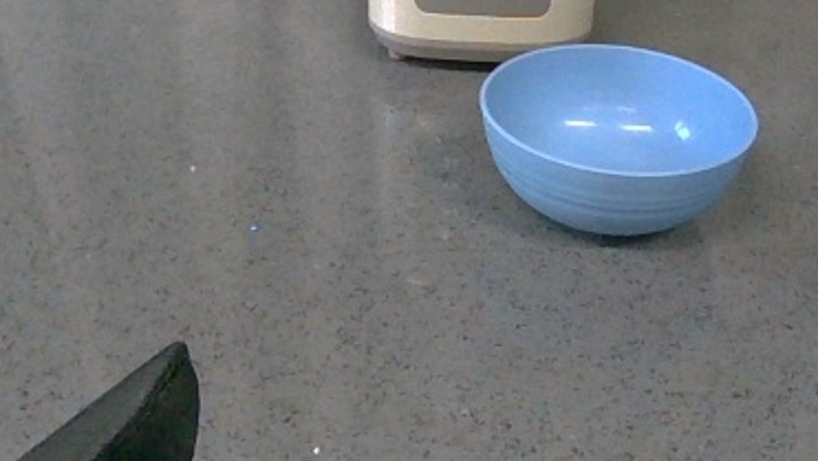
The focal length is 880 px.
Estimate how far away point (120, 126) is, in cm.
50.4
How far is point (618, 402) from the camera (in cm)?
34.0
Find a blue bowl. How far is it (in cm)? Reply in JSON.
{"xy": [618, 140], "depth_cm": 48.9}
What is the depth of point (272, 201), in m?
0.45
